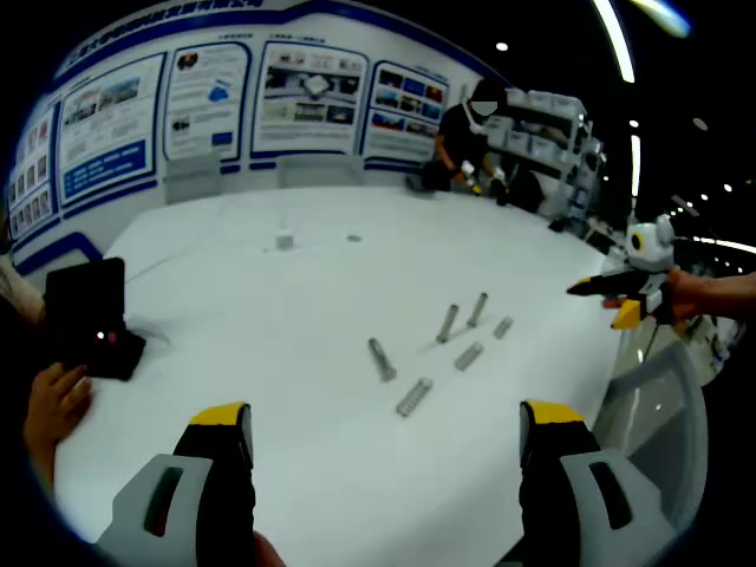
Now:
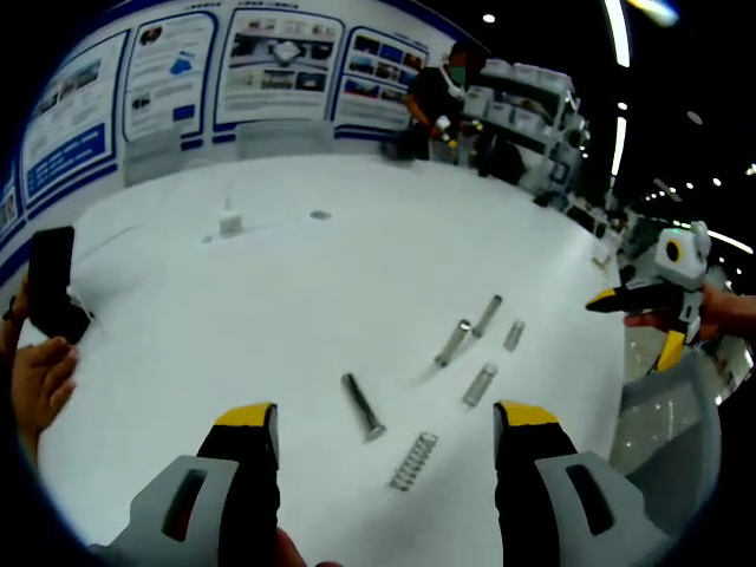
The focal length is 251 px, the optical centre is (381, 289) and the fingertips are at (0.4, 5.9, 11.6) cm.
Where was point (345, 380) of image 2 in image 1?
[369, 343]
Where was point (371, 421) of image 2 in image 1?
[386, 366]
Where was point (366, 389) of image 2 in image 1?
[384, 350]
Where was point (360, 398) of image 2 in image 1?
[380, 351]
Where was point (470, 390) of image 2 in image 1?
[461, 357]
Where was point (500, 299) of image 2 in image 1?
[486, 296]
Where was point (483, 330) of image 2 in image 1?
[477, 320]
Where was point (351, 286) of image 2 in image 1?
[380, 287]
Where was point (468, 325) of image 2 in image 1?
[459, 307]
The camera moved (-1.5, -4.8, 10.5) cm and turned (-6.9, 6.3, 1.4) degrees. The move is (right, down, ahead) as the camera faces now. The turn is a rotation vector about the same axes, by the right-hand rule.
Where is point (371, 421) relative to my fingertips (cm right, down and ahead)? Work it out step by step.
In image 1: (386, 366)
Lens distortion: too large to triangulate
Depth by eye ~ 17.4 cm
Right of the camera ~ -0.8 cm
Down from the camera ~ 10.1 cm
From the fingertips = (right, down, depth) - fingertips = (-0.8, 10.1, 17.4) - (0.4, 5.9, 11.6) = (-1.2, 4.2, 5.8) cm
Would the fingertips close on that exact spot? no
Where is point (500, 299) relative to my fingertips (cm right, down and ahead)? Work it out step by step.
In image 1: (486, 296)
Lens distortion: small
Corrected for the turn = (486, 296) rotated by (6.9, -6.3, -1.4) degrees = (455, 264)
Shift in x = 455 - 500 = -45 px
Pixels from centre = 455 - 381 = 74 px
Depth = (focal length * move right - pixels from centre * move ahead) / shift = (251 * (-1.5) - 74 * 10.5) / (-45) = (-376.5 - 777) / (-45) = -1153.5 / (-45) = 25.6 cm
Right of the camera ~ 13.1 cm
Down from the camera ~ 1.1 cm
From the fingertips = (right, down, depth) - fingertips = (13.1, 1.1, 25.6) - (0.4, 5.9, 11.6) = (12.7, -4.8, 14.0) cm
Would the fingertips close on that exact spot? no
